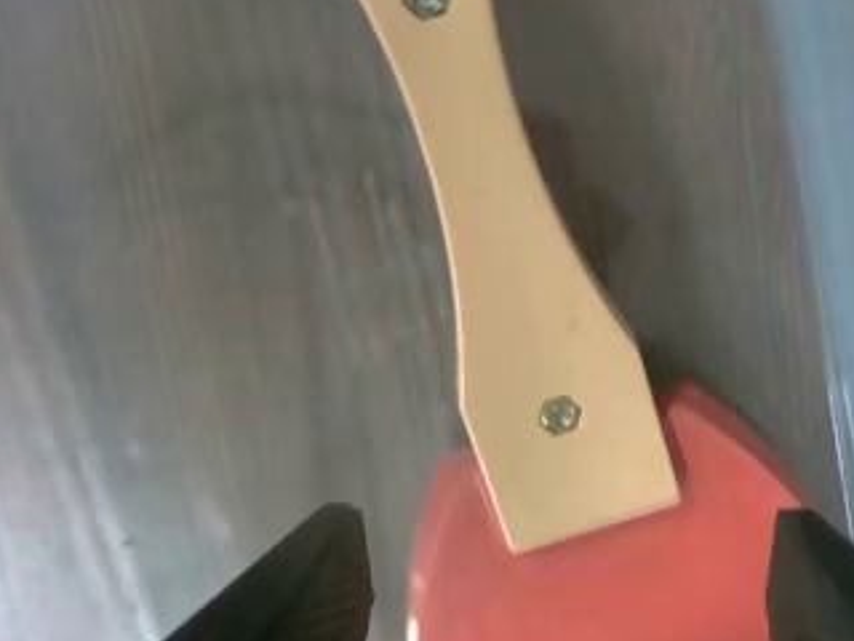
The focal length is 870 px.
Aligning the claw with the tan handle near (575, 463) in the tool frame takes 0.1 in to the right and 1.3 in down.
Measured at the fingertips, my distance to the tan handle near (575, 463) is 2.5 in.
